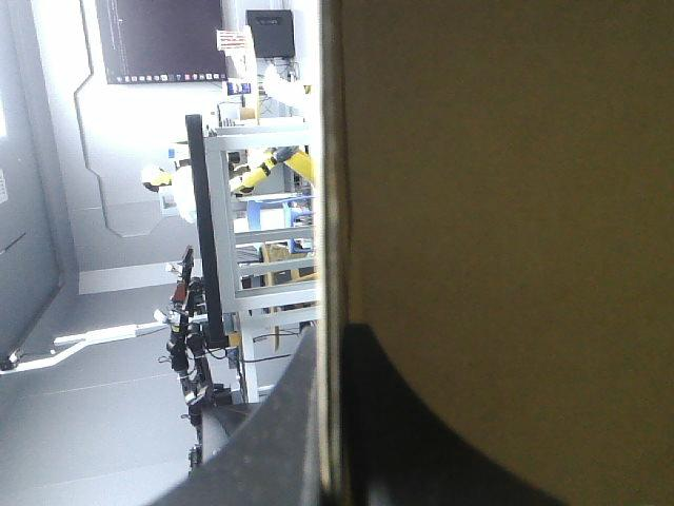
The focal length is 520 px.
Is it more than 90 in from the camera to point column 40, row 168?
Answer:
Yes.
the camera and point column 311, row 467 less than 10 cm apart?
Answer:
Yes.
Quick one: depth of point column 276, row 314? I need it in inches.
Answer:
66.6
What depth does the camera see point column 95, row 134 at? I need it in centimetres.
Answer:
511.0
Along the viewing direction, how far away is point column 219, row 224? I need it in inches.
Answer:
61.4
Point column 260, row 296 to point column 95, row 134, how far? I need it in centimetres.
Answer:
419.5
